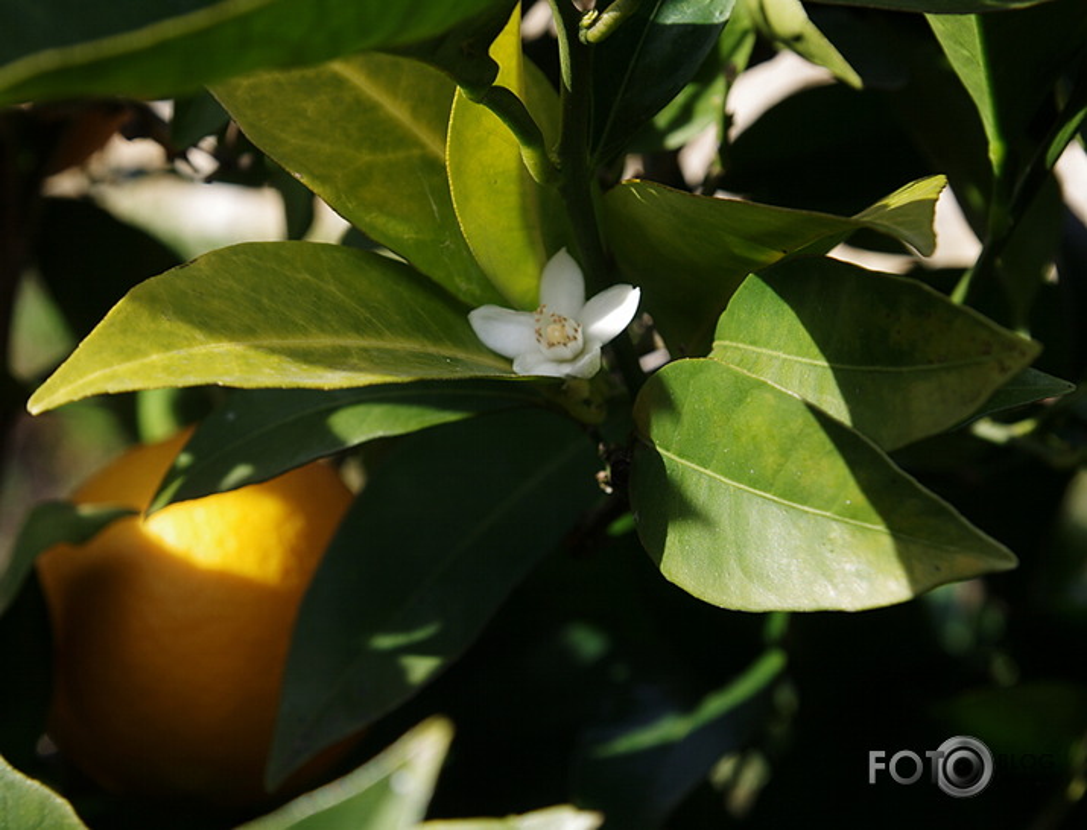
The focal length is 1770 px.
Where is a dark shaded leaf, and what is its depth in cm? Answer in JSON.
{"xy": [316, 429], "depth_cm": 36.4}
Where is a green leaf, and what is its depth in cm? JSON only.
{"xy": [275, 329], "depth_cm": 29.8}
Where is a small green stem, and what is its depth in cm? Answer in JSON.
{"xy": [520, 129], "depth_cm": 29.8}
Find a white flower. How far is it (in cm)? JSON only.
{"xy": [558, 324], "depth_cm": 32.8}
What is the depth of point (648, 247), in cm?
32.1
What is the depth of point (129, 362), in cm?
28.4
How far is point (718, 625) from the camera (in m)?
0.472
